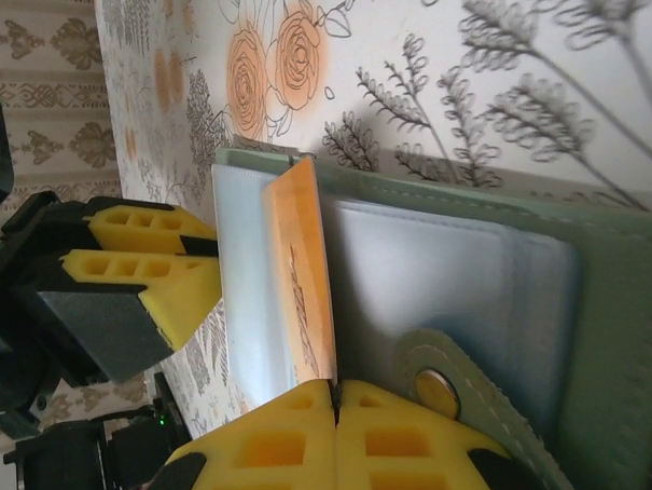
Between the point at (163, 461) and the yellow-orange credit card located at (307, 275), what's the distance (mm)?
Roughly 424 mm

Q: distance between the point at (28, 257) and the point at (402, 145) (mm)?
Roughly 166 mm

Can you tell how far the point at (415, 50) is from the camera (mm)?
Roughly 80 mm

